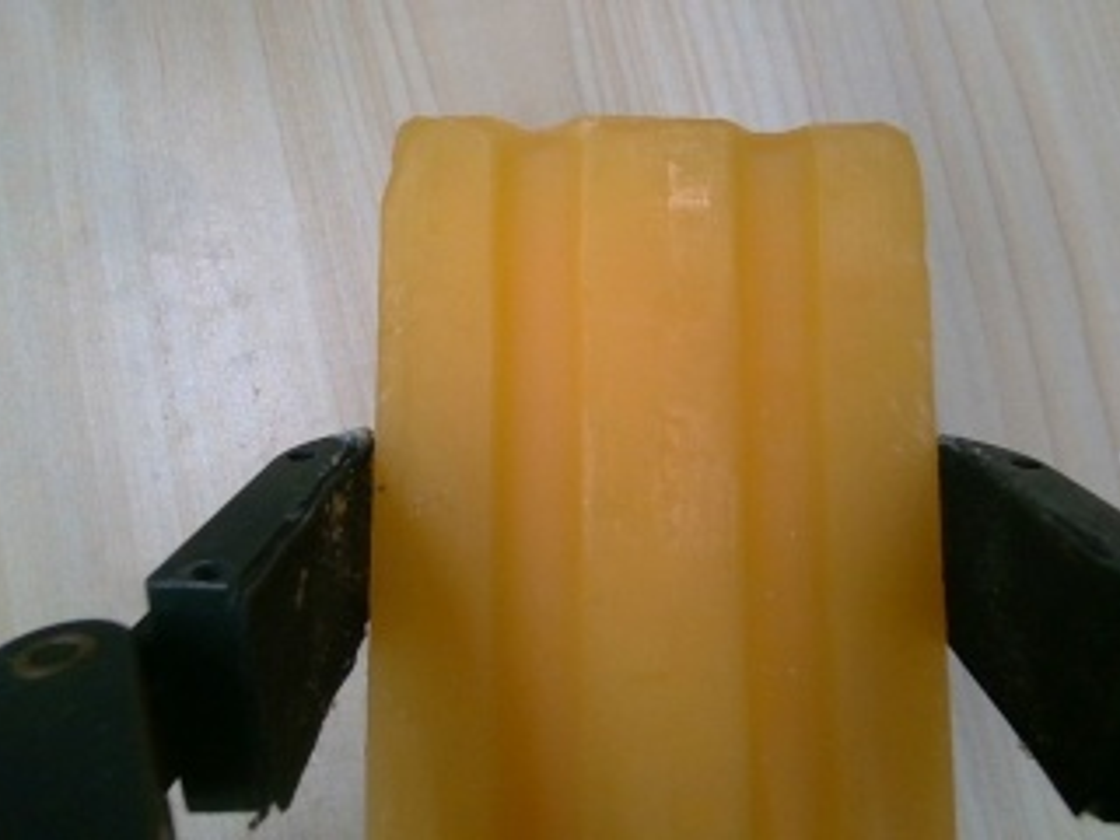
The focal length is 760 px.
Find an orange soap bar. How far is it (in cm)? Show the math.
Pixel: (659, 656)
Opposite edges: (379, 479), (932, 479)
Apparent span = 932 - 379 = 553 px
True span ~ 5.8 cm
Distance from the camera = focal length * true span / apparent span = 760 * 5.8 / 553 = 8.0 cm
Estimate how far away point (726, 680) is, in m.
0.077
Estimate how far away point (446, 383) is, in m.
0.080
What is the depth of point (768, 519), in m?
0.082
